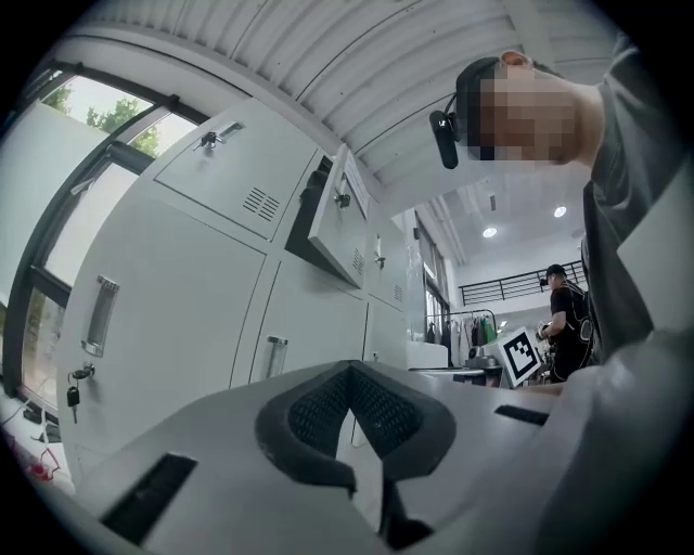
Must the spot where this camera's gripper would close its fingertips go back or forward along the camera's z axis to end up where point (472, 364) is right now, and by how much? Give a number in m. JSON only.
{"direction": "forward", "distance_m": 0.089}

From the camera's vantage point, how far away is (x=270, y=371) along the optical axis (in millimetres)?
258

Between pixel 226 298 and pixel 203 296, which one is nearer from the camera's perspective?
pixel 203 296

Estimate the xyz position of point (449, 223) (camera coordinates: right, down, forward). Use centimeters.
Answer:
(307.9, -159.5, 419.9)

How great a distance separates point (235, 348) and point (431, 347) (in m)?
0.82

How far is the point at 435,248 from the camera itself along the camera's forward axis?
16.713ft

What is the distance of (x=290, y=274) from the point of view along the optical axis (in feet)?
1.09

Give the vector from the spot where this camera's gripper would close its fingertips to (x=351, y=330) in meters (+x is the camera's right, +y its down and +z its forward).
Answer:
(0.013, 0.085, 0.318)

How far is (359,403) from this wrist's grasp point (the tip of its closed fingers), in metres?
0.03

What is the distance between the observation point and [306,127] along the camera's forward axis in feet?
3.40

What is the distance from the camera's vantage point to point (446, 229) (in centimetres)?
439.2

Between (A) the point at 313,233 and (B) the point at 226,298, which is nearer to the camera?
(B) the point at 226,298

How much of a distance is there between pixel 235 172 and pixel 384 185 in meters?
1.76

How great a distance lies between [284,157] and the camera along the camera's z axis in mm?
377

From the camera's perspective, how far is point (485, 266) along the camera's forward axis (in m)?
4.65

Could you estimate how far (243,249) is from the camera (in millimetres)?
272

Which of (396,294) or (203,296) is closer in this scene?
(203,296)

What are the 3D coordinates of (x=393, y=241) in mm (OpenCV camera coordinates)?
(228, -173, 738)

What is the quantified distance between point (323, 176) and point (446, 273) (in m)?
6.04

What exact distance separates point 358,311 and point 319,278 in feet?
0.52

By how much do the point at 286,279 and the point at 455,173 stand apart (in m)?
1.70

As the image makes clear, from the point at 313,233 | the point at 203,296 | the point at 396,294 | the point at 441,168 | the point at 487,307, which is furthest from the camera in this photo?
the point at 487,307

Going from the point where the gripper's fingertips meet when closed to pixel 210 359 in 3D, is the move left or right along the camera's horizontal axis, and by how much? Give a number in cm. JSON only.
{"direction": "left", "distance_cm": 21.2}

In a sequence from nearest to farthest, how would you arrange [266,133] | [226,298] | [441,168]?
[226,298] < [266,133] < [441,168]

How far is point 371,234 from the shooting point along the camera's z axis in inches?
23.90

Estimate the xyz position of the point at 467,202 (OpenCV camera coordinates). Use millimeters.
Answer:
(3287, -2026, 3531)

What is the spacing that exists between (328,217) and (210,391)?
38.0 centimetres
